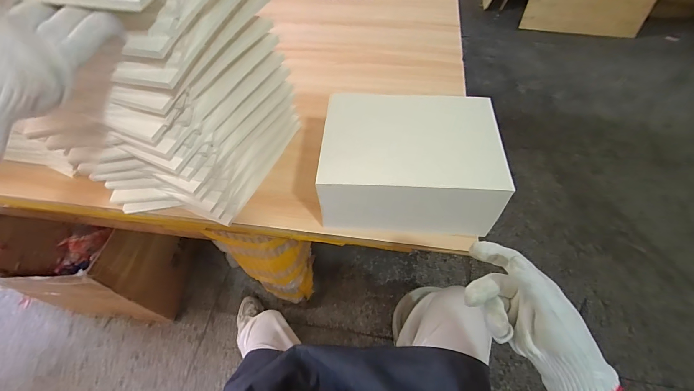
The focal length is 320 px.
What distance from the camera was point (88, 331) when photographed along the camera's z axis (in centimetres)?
121.7

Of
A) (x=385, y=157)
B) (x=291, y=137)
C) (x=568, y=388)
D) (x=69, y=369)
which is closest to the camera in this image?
(x=568, y=388)

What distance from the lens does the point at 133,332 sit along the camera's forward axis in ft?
3.98

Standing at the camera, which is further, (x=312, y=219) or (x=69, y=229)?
(x=69, y=229)

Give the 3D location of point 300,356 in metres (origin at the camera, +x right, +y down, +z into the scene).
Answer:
(-0.088, 0.303, 0.608)

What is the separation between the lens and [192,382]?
1117 millimetres

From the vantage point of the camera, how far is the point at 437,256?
1.35 m

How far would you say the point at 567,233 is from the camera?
4.676ft

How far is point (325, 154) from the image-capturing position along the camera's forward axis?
18.53 inches

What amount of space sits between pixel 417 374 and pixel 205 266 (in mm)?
1046

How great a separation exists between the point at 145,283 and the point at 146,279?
12 mm

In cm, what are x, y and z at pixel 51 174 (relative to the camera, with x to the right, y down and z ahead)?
(-57.6, -4.0, 62.7)

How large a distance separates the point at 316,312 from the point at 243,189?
2.726ft

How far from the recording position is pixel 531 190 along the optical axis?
181.7 centimetres

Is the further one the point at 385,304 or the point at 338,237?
the point at 385,304

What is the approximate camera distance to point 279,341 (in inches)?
28.43

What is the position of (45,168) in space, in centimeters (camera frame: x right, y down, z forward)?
(-59.2, -5.3, 63.2)

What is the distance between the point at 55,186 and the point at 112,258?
0.39m

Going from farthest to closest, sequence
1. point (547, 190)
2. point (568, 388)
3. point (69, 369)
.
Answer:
point (547, 190)
point (69, 369)
point (568, 388)

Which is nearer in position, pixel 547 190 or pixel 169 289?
pixel 169 289

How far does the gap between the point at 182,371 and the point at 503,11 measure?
9.522ft

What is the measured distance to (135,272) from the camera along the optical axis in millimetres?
1018

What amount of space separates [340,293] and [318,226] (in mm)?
803
